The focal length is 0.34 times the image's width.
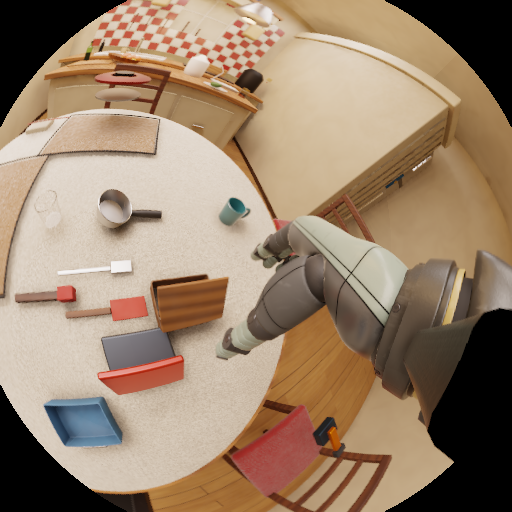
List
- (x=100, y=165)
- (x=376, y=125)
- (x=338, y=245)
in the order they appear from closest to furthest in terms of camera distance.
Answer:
(x=338, y=245) < (x=100, y=165) < (x=376, y=125)

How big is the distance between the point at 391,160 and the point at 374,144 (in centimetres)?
22.5

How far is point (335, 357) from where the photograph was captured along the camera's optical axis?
164.5 cm

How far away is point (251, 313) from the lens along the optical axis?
0.12 meters

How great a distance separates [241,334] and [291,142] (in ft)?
7.26

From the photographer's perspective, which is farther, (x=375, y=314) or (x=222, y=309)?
(x=222, y=309)

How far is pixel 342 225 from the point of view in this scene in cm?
118.3

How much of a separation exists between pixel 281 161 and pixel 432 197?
2271 mm

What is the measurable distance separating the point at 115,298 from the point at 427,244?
3029mm

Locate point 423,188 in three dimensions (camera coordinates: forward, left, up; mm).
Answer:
(1507, -2420, 975)

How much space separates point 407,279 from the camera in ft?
0.16

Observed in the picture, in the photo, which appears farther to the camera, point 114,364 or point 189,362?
point 189,362

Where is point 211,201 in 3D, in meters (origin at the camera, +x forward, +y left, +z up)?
(0.547, 0.149, 0.183)

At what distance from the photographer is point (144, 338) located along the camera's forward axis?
24.5 centimetres

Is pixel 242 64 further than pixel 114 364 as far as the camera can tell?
Yes

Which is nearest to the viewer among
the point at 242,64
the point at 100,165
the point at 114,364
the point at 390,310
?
the point at 390,310

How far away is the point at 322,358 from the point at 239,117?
278.1cm

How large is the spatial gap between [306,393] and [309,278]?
1748mm

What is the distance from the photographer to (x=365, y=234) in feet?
3.42

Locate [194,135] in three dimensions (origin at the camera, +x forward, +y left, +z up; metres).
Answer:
(0.685, 0.311, 0.608)

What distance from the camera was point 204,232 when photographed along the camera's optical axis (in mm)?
475

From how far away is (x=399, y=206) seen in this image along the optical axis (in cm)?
186.1

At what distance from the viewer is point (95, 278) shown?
0.25 m
